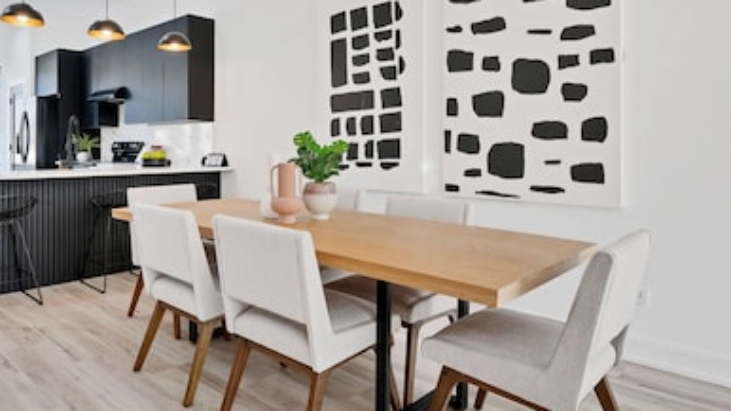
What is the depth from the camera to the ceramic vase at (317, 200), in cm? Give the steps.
Edge pixels: (320, 181), (320, 219)
Physical size across the view ≈ 18.6 cm
Size in pixels = 219 - 181 = 38 px
Focal length ≈ 510 px
Depth = focal length × physical size / size in pixels = 510 × 18.6 / 38 = 249.6 cm
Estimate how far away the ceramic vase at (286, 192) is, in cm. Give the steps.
Edge pixels: (281, 161), (288, 222)
Physical size across the view ≈ 30.1 cm
Size in pixels = √((288 - 281)² + (222 - 161)²) = 61 px
Depth = focal length × physical size / size in pixels = 510 × 30.1 / 61 = 251.7 cm
